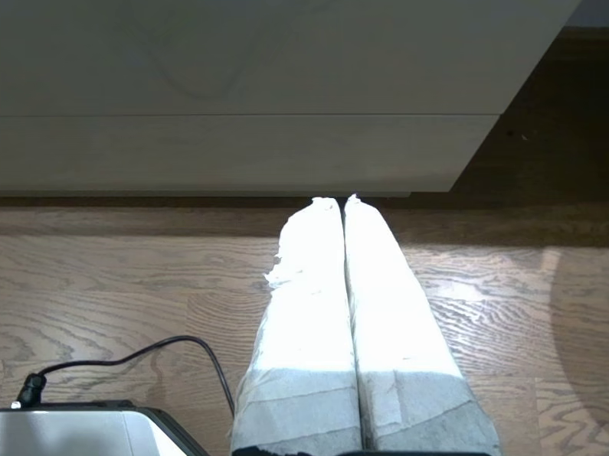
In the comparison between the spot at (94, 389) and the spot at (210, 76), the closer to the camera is the spot at (210, 76).
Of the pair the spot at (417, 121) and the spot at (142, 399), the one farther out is the spot at (142, 399).
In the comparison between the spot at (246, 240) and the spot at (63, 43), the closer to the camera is the spot at (63, 43).
